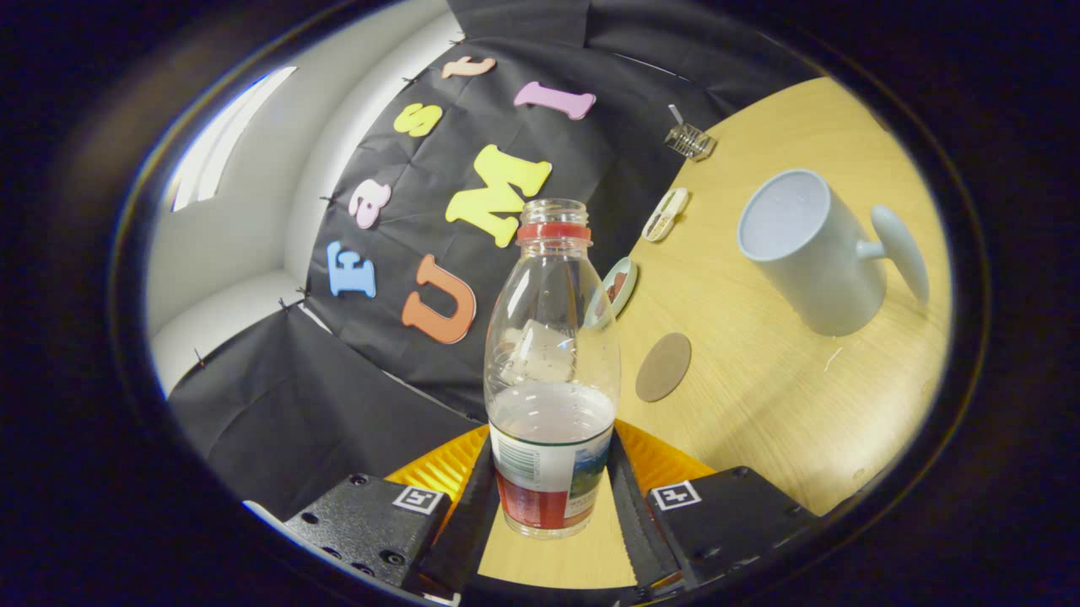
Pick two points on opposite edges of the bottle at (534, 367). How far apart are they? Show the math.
Real size ~ 5.4 cm
Edge pixels: (485, 366), (619, 371)
Size in pixels = sqrt((619 - 485)**2 + (371 - 366)**2) = 134 px
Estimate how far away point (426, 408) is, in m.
0.947
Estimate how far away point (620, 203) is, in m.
0.777
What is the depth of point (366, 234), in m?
0.990
